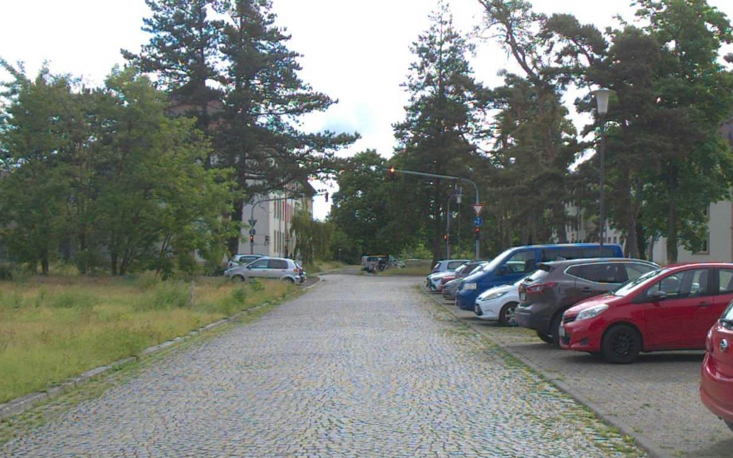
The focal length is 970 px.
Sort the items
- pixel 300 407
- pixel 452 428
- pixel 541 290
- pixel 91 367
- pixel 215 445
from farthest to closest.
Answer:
pixel 541 290
pixel 91 367
pixel 300 407
pixel 452 428
pixel 215 445

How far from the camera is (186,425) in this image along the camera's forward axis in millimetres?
9125

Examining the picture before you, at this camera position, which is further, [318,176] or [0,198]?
[318,176]

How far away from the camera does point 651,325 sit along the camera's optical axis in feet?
48.2

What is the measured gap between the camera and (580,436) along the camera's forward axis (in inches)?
342

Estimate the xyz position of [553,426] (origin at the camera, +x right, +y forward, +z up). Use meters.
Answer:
(1.75, 9.02, -1.78)

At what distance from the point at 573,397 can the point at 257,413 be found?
12.8 feet

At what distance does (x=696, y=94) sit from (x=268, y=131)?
31.2 metres

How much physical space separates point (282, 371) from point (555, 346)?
20.9 ft

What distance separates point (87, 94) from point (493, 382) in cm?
3978

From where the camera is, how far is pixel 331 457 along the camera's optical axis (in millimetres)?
7578

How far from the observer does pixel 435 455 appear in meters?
7.52

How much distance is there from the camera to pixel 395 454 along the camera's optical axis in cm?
764

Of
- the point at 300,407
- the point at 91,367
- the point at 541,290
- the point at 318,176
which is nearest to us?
the point at 300,407

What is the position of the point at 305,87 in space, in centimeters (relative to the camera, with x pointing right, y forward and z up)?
(-449, 7349, 1009)

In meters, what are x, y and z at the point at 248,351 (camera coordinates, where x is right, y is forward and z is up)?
(-1.98, 16.58, -1.96)

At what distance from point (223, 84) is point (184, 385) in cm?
6387

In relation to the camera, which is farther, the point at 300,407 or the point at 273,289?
the point at 273,289

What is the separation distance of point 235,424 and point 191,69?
58.6m

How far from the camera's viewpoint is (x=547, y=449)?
26.0 feet

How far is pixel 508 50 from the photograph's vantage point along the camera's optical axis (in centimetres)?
6516

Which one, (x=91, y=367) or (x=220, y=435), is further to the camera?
(x=91, y=367)

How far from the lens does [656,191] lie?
62.4m
